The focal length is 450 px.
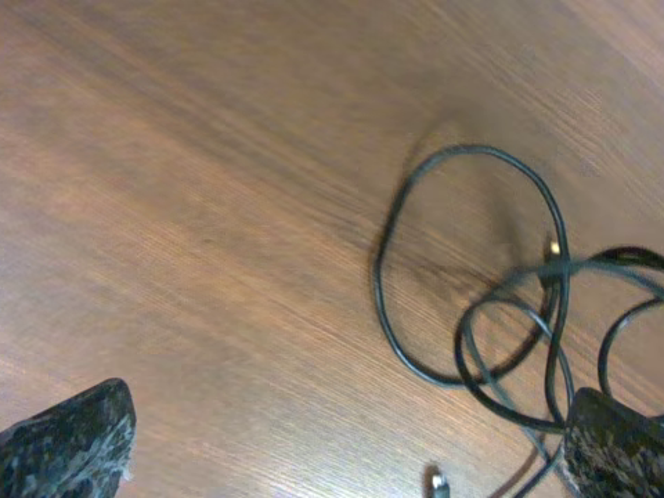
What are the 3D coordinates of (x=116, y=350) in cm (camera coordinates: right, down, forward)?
(-13.1, 6.2, 28.3)

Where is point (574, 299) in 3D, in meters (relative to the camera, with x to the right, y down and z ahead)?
(0.205, 0.043, 0.365)

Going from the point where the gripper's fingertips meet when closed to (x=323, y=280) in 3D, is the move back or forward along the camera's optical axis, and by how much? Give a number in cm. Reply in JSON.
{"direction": "forward", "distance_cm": 22.0}

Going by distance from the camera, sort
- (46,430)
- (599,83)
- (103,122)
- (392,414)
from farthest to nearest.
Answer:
(599,83)
(392,414)
(103,122)
(46,430)

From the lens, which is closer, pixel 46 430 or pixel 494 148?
pixel 46 430

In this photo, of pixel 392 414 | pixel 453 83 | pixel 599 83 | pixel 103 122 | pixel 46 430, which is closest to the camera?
pixel 46 430

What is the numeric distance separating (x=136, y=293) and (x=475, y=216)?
0.25 m

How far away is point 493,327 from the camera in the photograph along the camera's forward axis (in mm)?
346

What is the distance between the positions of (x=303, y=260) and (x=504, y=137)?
0.19m

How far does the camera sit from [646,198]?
1.275ft

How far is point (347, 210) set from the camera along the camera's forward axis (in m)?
0.32

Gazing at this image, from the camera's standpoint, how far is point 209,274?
29.8 cm

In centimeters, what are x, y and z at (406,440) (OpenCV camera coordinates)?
(5.5, 14.0, 32.5)

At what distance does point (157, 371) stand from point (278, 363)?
76 millimetres

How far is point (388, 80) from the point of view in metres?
0.33

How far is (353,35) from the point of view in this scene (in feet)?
1.07

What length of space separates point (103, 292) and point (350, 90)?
213mm

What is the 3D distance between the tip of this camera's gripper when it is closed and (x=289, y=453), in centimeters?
23.8

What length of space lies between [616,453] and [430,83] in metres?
0.31

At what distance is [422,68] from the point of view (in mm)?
340

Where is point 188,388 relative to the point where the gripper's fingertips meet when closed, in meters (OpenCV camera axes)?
(-0.096, 0.055, 0.197)

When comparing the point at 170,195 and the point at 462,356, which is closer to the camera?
the point at 170,195

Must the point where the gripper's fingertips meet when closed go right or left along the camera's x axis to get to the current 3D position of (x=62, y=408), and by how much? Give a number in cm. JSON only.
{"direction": "left", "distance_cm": 5.1}

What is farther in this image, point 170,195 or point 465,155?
point 465,155

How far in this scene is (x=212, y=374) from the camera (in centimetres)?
29.6

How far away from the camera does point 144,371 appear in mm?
287

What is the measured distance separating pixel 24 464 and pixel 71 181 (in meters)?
0.25
